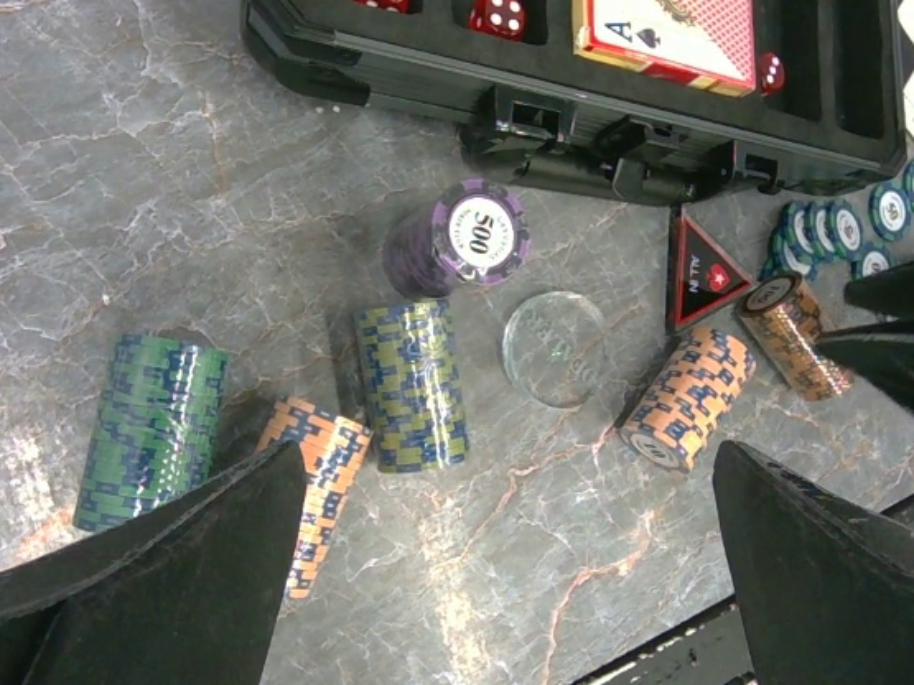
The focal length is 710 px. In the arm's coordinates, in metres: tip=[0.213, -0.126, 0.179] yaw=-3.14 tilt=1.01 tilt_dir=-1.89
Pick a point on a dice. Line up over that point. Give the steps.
Dice: at (498, 12)
Where the gripper would land: (355, 430)
Error right in the picture ≈ 0.048 m
Error up in the picture ≈ 0.161 m
Picture right, in the arm's axes = (cos(yaw), sin(yaw)) = (cos(-3.14), sin(-3.14)) = (-1.000, -0.002)
Picture up, in the arm's axes = (-sin(yaw), cos(yaw)) = (0.002, -1.000)
Move = error right × picture right + error up × picture up = 0.048 × (-1.000, -0.002) + 0.161 × (0.002, -1.000) = (-0.048, -0.161) m
Goal = tip + move = (0.213, -0.126) + (-0.048, -0.161) = (0.165, -0.287) m
Length of the move = √((-0.048)² + (-0.161)²) = 0.168 m
Lined up already (within 0.02 m)? 0.168 ≥ 0.02, so no
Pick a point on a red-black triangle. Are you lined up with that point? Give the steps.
Red-black triangle: at (712, 280)
Where the gripper would land: (355, 430)
Error right in the picture ≈ 0.203 m
Error up in the picture ≈ 0.076 m
Picture right, in the arm's axes = (cos(yaw), sin(yaw)) = (cos(-3.14), sin(-3.14)) = (-1.000, -0.002)
Picture up, in the arm's axes = (-sin(yaw), cos(yaw)) = (0.002, -1.000)
Move = error right × picture right + error up × picture up = 0.203 × (-1.000, -0.002) + 0.076 × (0.002, -1.000) = (-0.203, -0.076) m
Goal = tip + move = (0.213, -0.126) + (-0.203, -0.076) = (0.010, -0.202) m
Length of the move = √((-0.203)² + (-0.076)²) = 0.217 m
Lined up (within 0.02 m)? 0.217 ≥ 0.02, so no
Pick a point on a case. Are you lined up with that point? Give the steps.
Case: at (580, 127)
Where the gripper would land: (355, 430)
Error right in the picture ≈ 0.094 m
Error up in the picture ≈ 0.129 m
Picture right, in the arm's axes = (cos(yaw), sin(yaw)) = (cos(-3.14), sin(-3.14)) = (-1.000, -0.002)
Picture up, in the arm's axes = (-sin(yaw), cos(yaw)) = (0.002, -1.000)
Move = error right × picture right + error up × picture up = 0.094 × (-1.000, -0.002) + 0.129 × (0.002, -1.000) = (-0.094, -0.129) m
Goal = tip + move = (0.213, -0.126) + (-0.094, -0.129) = (0.119, -0.255) m
Length of the move = √((-0.094)² + (-0.129)²) = 0.160 m
Lined up (within 0.02 m)? 0.160 ≥ 0.02, so no
